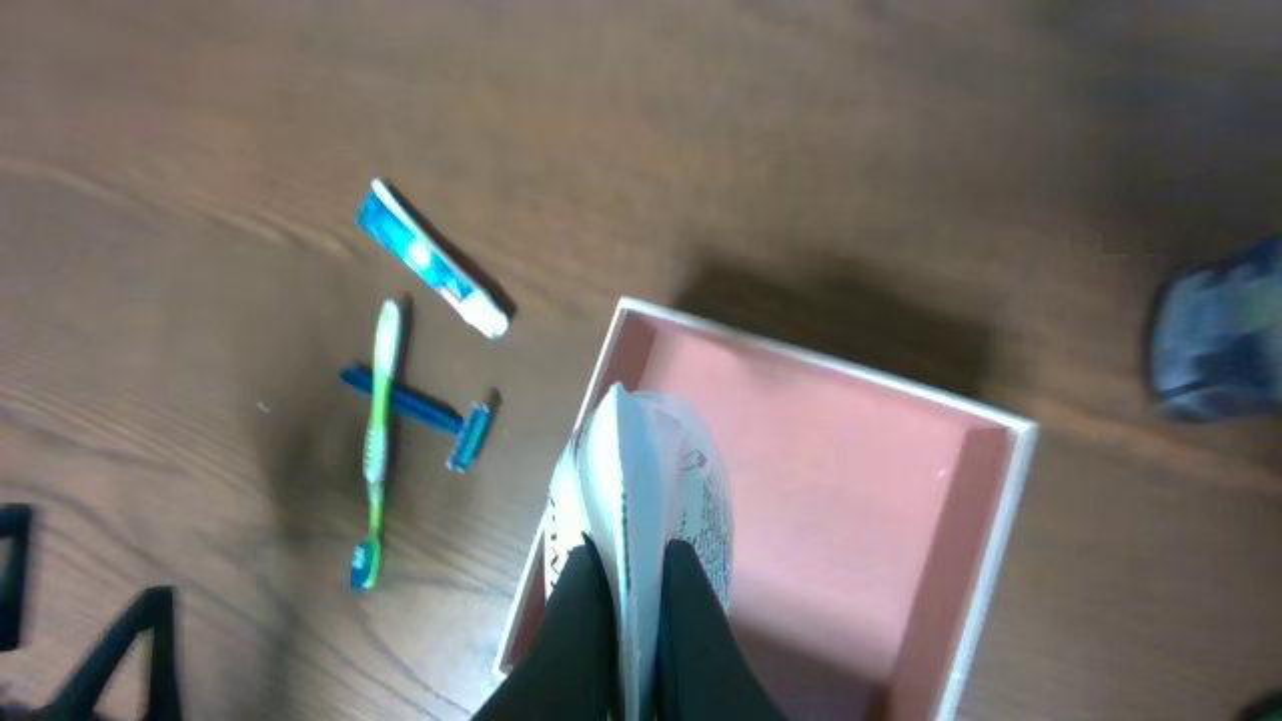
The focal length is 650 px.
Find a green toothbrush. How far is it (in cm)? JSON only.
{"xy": [367, 553], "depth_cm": 41.4}
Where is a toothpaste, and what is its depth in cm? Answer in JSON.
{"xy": [385, 219], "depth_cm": 44.2}
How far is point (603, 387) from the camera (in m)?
0.327
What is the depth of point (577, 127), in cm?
43.4
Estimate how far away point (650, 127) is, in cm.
42.3
